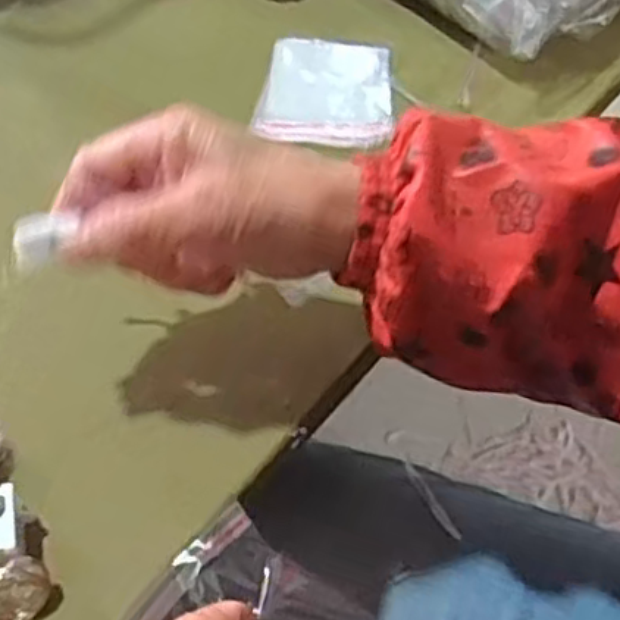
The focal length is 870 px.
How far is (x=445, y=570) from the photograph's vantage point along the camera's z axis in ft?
1.380

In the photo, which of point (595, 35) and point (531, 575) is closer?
point (531, 575)

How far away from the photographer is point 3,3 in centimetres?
58.8

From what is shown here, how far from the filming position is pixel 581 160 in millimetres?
328

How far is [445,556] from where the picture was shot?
0.423 metres

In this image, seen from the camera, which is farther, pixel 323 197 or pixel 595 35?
pixel 595 35

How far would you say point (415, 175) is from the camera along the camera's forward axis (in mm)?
308

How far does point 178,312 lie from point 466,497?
182mm

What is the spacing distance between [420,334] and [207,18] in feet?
1.072

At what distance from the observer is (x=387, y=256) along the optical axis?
31.8 centimetres

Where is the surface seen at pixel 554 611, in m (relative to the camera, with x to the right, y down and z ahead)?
(0.113, 0.138, 0.408)

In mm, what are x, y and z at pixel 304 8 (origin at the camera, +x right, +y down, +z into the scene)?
(-3, -197, 557)

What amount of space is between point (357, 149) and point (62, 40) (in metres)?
0.211

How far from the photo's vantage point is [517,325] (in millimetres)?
324

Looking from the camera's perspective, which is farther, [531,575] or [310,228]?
[531,575]

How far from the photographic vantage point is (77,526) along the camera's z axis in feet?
1.133

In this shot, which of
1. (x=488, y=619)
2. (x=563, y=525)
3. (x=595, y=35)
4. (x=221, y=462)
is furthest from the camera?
(x=595, y=35)

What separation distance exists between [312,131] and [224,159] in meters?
0.171

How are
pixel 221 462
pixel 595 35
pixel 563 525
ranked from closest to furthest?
pixel 221 462, pixel 563 525, pixel 595 35

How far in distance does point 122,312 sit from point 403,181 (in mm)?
158

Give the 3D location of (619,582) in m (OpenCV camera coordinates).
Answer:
(0.148, 0.129, 0.422)

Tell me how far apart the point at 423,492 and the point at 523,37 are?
25.7 centimetres

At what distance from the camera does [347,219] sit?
32.6 centimetres
